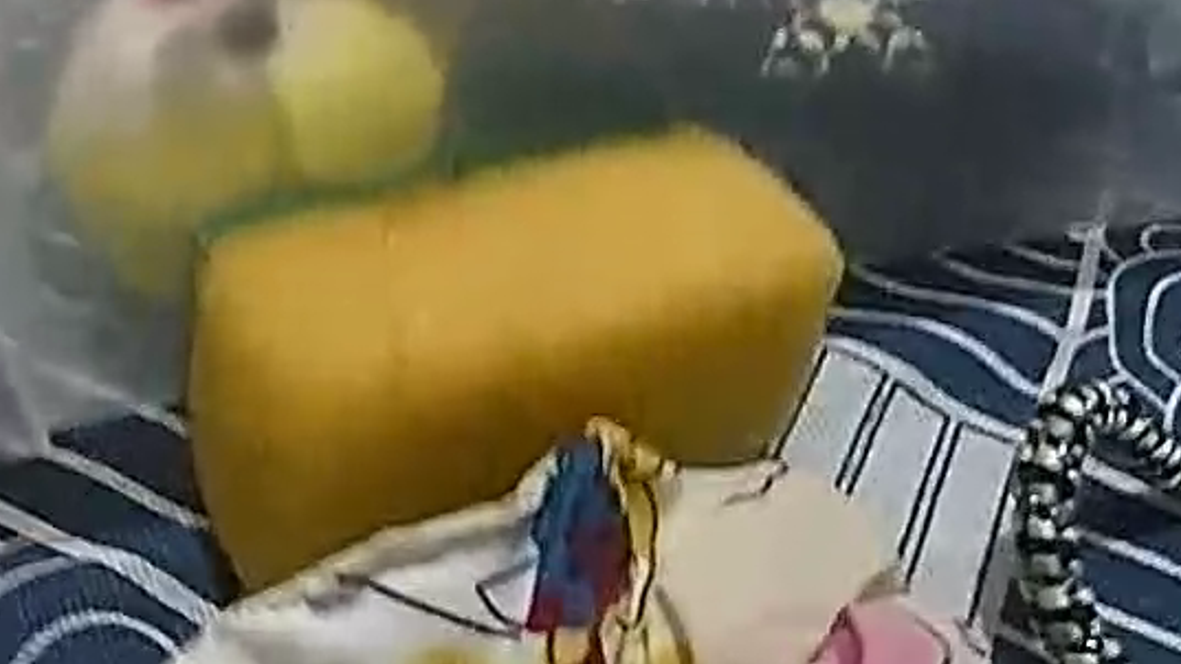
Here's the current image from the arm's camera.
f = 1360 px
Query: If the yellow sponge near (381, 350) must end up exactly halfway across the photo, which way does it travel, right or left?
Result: Right.
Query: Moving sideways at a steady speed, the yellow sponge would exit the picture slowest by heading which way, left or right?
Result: Right.
